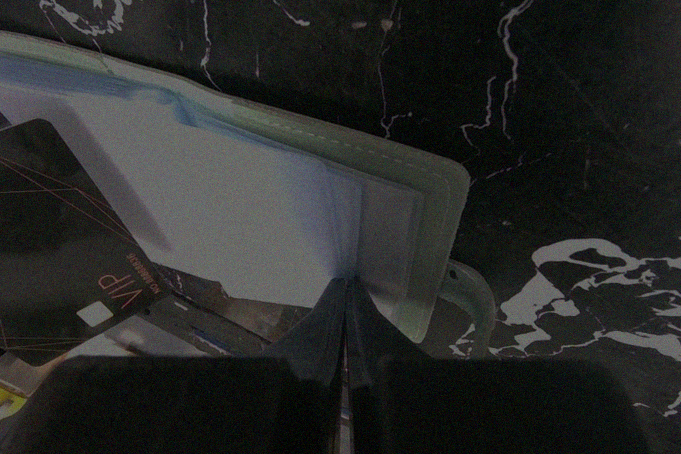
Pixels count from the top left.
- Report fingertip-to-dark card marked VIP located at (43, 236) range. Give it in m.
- 0.097 metres
